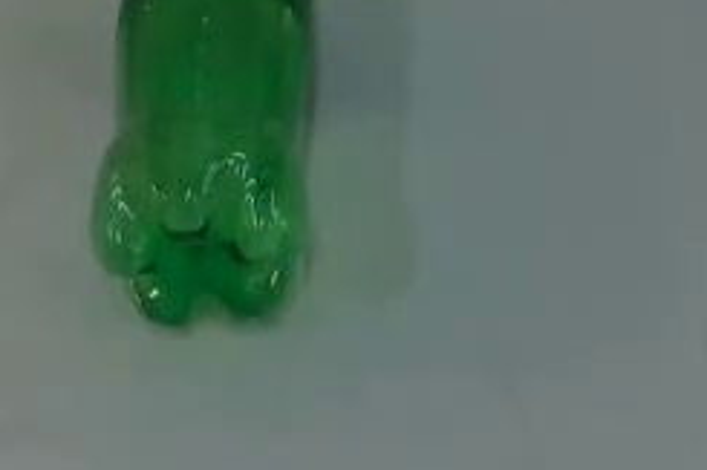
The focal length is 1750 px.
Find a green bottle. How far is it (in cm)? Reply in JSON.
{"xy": [197, 209], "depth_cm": 48.9}
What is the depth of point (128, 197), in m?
0.498
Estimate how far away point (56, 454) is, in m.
0.491
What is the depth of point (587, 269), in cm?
53.2
